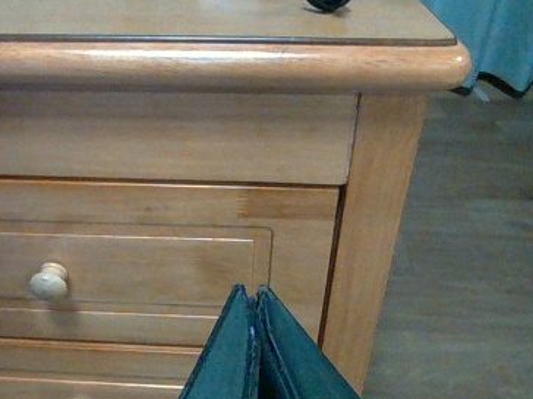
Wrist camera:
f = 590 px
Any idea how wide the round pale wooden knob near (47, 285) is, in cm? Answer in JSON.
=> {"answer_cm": 2.4}
